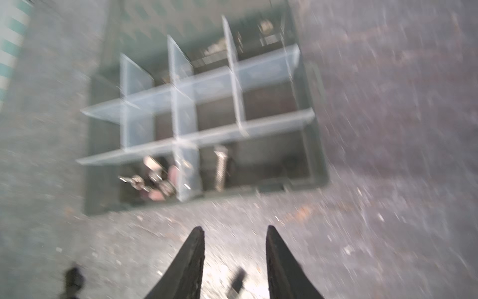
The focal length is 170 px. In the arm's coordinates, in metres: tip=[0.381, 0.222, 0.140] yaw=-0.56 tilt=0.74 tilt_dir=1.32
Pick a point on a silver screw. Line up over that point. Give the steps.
Silver screw: pixel (219, 148)
Going straight down, the gripper lands at: (259, 209)
Error right in the picture ≈ -0.044 m
Error up in the picture ≈ 0.069 m
Picture right, in the arm's axes = (cos(yaw), sin(yaw)) = (cos(-0.56), sin(-0.56)) = (0.847, -0.531)
Picture up, in the arm's axes = (-sin(yaw), cos(yaw)) = (0.531, 0.847)
Move = error right × picture right + error up × picture up = -0.044 × (0.847, -0.531) + 0.069 × (0.531, 0.847) = (-0.001, 0.082) m
Target = tip + move = (0.381, 0.222) + (-0.001, 0.082) = (0.380, 0.304) m
Length of the move = √((-0.001)² + 0.082²) = 0.082 m
Already lined up (within 0.02 m)? 0.082 ≥ 0.02, so no
